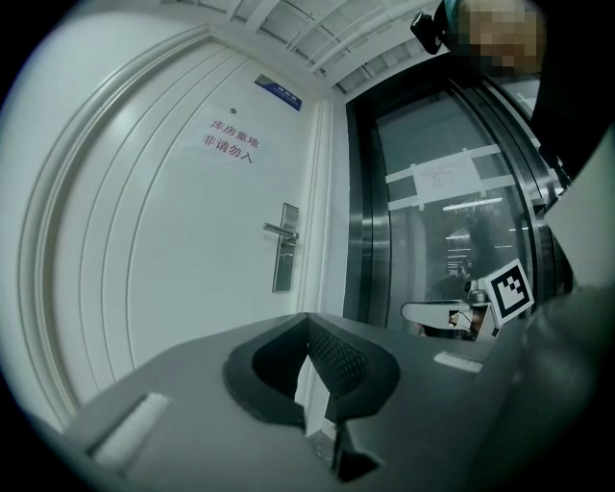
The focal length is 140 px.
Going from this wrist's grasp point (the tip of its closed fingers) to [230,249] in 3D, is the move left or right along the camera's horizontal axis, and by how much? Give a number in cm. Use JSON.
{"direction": "left", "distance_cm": 24.5}

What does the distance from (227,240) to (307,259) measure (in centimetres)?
28.9

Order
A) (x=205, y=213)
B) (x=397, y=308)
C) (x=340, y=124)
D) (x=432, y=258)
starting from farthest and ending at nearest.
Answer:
(x=340, y=124), (x=397, y=308), (x=432, y=258), (x=205, y=213)

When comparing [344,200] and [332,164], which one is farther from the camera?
[344,200]

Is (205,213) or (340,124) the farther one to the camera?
(340,124)

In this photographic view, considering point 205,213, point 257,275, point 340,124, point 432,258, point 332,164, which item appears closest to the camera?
point 205,213

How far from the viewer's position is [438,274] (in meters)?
0.50

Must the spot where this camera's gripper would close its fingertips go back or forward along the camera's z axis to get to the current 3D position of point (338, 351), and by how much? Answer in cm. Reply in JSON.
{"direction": "back", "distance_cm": 3.9}

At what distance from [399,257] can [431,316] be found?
590 millimetres

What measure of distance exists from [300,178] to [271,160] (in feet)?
0.48

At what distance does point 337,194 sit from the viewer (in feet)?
2.36

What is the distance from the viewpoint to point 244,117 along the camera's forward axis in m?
0.44

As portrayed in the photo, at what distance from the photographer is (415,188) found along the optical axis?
2.104 feet

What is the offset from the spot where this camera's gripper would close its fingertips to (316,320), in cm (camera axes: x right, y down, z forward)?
(-0.2, 0.1, -1.5)

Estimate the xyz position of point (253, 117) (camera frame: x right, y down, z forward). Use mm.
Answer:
(-229, -520, 464)

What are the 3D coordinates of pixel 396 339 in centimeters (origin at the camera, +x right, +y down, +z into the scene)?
(4.7, 5.2, 6.3)

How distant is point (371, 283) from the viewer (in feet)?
2.36

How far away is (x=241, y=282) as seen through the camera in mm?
419

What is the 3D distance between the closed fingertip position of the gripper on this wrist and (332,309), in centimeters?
58.1

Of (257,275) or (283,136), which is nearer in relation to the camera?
(257,275)

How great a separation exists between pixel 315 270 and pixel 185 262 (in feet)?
1.42

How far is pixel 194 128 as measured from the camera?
12.81 inches

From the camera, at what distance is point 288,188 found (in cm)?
56.0

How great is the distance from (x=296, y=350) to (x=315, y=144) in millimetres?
817

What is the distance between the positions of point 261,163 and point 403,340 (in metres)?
0.60

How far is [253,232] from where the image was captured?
457 millimetres

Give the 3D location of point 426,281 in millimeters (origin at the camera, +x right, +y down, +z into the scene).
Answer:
(530, 171, 537)
